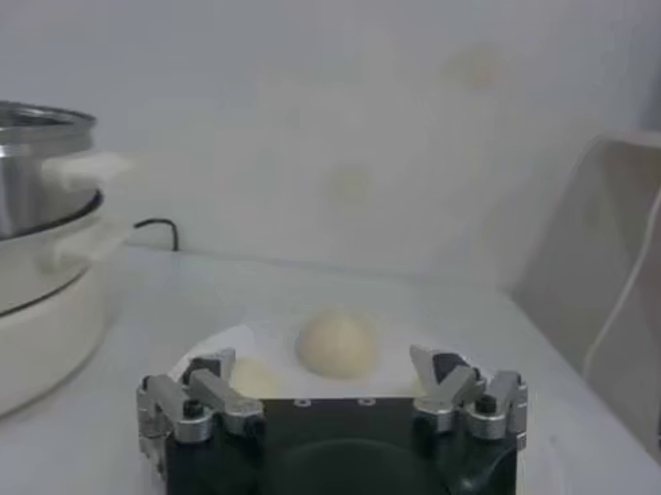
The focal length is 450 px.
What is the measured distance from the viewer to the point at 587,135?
606 mm

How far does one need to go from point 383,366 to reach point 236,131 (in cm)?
34.9

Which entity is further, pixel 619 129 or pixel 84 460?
pixel 619 129

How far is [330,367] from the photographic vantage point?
419 mm

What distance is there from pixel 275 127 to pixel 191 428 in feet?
1.623

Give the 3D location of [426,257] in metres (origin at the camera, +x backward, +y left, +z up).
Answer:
(-0.652, -0.137, -0.015)

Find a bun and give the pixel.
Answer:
(337,345)

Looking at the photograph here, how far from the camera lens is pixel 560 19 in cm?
55.7

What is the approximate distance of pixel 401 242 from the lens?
64.2 cm

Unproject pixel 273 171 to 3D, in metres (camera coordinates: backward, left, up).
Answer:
(-0.600, 0.077, 0.102)

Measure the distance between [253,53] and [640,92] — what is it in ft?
1.617

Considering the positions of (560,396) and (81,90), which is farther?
(81,90)

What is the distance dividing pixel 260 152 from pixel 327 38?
0.538 ft

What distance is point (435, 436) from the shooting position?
0.148 m

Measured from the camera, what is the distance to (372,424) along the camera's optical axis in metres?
0.150

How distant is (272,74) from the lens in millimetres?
560

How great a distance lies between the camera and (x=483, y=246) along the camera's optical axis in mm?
652

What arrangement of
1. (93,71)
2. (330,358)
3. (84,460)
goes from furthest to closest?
(93,71) → (330,358) → (84,460)
